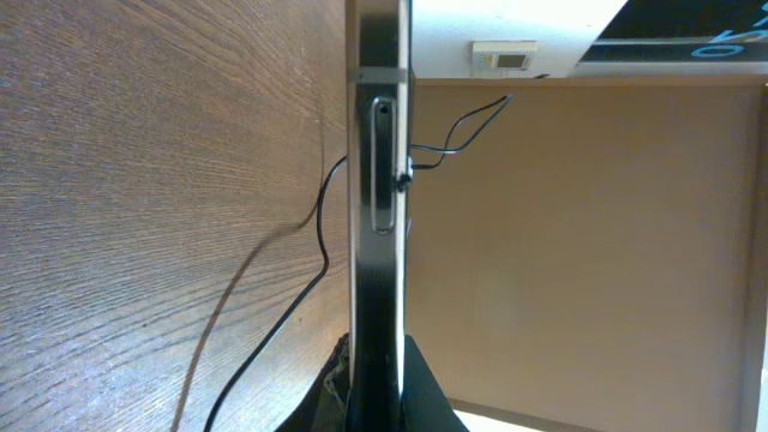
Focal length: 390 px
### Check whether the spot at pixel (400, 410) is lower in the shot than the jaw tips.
yes

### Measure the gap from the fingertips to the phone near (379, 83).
about 65 millimeters

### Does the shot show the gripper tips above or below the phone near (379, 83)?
below

